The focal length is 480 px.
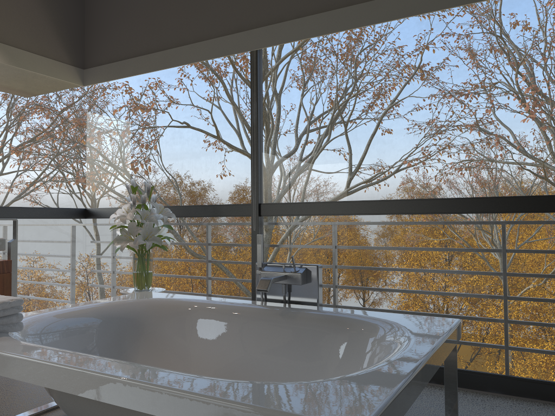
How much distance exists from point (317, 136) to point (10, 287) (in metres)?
3.10

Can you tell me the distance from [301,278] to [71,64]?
3021mm

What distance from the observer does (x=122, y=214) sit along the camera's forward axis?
329cm

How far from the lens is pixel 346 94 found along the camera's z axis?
19.2 metres

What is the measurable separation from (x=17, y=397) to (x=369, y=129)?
144 inches

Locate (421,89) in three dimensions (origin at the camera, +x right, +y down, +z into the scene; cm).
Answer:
(140, -110, 464)

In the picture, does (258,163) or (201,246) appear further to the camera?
(201,246)

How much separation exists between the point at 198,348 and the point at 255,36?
2165 millimetres

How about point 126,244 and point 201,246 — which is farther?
point 201,246

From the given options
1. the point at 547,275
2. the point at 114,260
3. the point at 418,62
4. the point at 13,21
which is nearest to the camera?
the point at 13,21

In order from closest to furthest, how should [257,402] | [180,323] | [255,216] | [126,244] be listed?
[257,402], [180,323], [126,244], [255,216]

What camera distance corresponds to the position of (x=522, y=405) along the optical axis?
96.9 inches

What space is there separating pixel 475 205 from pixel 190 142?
155 inches

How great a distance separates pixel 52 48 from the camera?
4070 millimetres

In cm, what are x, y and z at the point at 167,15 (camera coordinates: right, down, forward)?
(-88, -151, 387)

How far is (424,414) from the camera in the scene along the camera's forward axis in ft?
7.74

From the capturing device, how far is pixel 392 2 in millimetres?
2949

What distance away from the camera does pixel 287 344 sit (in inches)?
93.2

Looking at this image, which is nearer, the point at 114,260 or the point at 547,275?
the point at 547,275

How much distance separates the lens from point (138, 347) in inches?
104

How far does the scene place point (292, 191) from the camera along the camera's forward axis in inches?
199

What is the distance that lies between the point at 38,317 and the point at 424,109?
3.79 m

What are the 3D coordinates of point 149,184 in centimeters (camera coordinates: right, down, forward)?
(-87, -12, 329)
